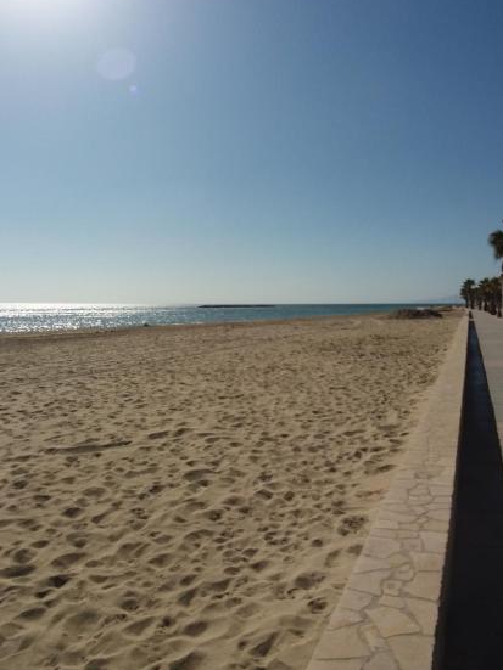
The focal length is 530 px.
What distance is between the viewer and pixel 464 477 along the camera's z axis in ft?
17.5

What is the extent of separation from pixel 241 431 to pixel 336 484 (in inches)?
89.1

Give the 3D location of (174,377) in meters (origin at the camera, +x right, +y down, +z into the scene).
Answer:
(-1.80, 0.98, 12.53)

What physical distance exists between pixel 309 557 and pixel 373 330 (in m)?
30.3

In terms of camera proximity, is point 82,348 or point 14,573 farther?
point 82,348

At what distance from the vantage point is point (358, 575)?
10.2 ft

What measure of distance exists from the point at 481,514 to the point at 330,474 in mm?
1502

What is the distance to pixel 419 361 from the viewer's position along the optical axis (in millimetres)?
14981

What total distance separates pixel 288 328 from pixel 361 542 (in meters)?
35.3

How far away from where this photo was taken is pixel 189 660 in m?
2.84

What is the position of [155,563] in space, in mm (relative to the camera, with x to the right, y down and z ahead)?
(-671, 1590, 3824)

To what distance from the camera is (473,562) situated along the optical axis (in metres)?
3.64

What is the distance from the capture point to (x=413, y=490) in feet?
14.2

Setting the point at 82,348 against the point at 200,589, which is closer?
the point at 200,589

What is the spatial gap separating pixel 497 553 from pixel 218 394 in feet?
22.1

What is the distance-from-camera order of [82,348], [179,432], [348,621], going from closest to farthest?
[348,621] < [179,432] < [82,348]

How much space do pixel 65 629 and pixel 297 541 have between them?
1.70 m

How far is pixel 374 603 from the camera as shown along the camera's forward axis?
2801mm

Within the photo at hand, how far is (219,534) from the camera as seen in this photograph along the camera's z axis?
425 cm

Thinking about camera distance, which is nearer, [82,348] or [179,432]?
[179,432]

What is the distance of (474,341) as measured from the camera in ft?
73.5

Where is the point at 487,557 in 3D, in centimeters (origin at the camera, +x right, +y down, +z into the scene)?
(160, 150, 370)

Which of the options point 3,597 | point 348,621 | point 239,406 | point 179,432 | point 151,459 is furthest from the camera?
point 239,406
